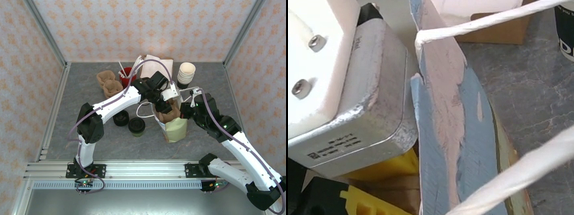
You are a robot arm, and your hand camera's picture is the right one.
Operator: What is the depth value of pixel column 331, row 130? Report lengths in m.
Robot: 0.088 m
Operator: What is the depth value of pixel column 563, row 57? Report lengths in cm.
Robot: 40.0 cm
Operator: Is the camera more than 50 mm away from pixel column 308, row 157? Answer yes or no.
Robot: yes
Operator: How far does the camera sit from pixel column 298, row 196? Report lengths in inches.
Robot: 4.8 in
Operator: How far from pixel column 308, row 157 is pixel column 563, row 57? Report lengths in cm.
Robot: 37.2 cm
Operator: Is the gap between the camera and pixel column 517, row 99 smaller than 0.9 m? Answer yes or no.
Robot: yes
